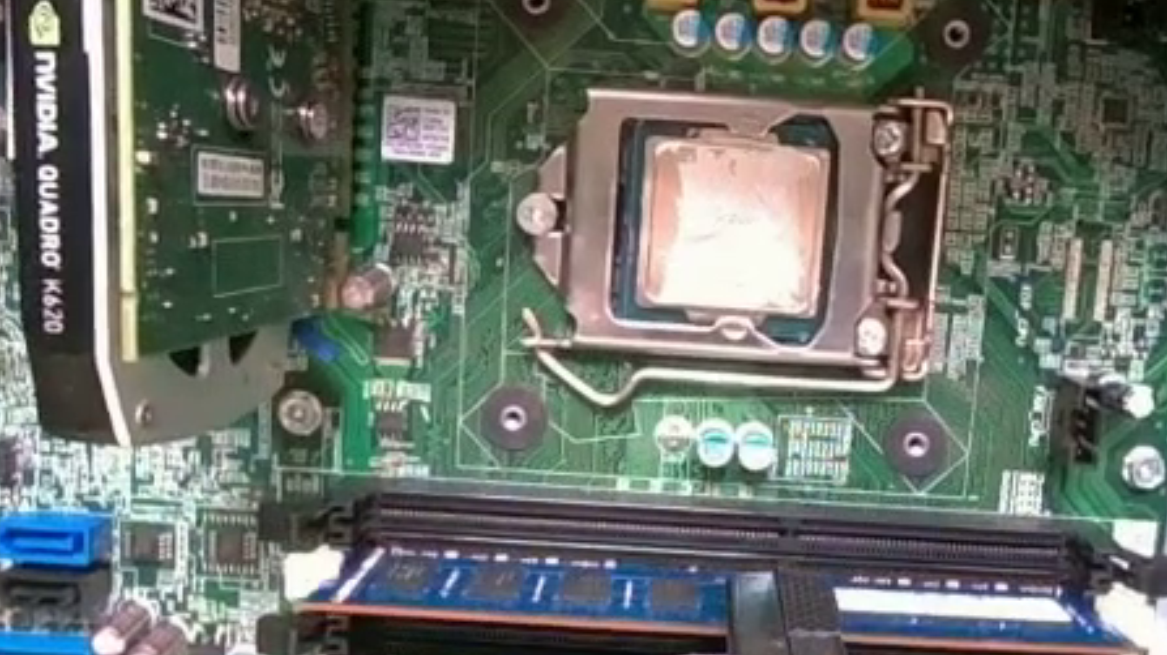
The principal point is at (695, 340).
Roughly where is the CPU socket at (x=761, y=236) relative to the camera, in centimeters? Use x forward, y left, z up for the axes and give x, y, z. [18.2, -1.1, 1.8]
